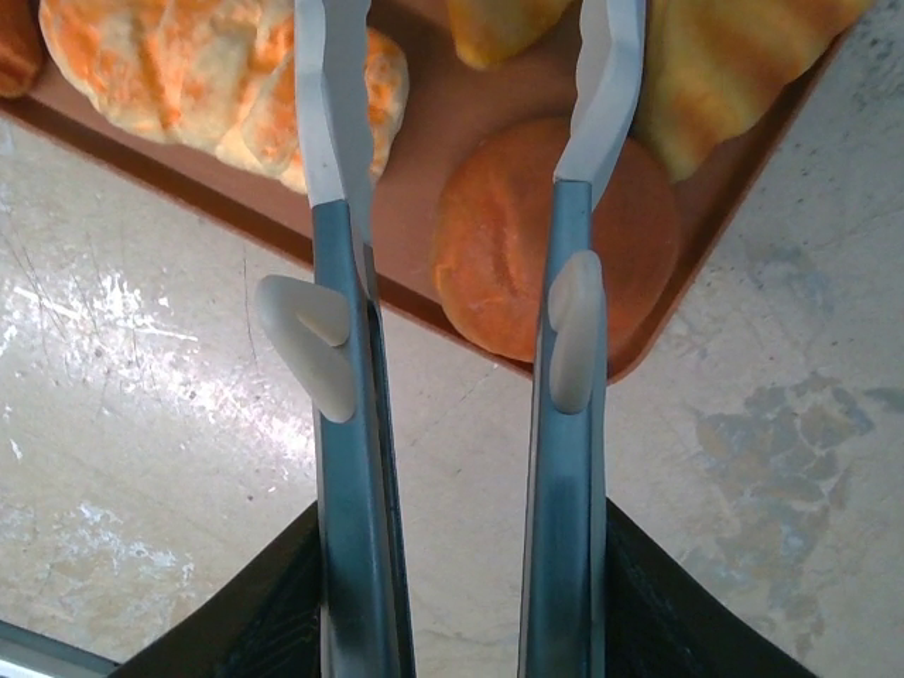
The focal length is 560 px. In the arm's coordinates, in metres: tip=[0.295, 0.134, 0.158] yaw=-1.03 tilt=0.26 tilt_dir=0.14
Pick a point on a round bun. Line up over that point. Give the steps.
Round bun: pixel (489, 240)
Going straight down, the gripper lands at: (427, 334)
Gap right in the image ≈ 0.020 m
Gap up in the image ≈ 0.041 m
Image right, in the arm's axes = (cos(yaw), sin(yaw)) = (cos(-1.03), sin(-1.03)) = (0.515, -0.857)
Image up, in the arm's axes = (-sin(yaw), cos(yaw)) = (0.857, 0.515)
Move = gap right · image right + gap up · image up = 0.020 · (0.515, -0.857) + 0.041 · (0.857, 0.515) = (0.045, 0.004) m
Target = tip + move = (0.295, 0.134) + (0.045, 0.004) = (0.340, 0.138) m
Distance to move = √(0.045² + 0.004²) = 0.045 m
Lined up to begin with (within 0.02 m)? 0.045 ≥ 0.02, so no
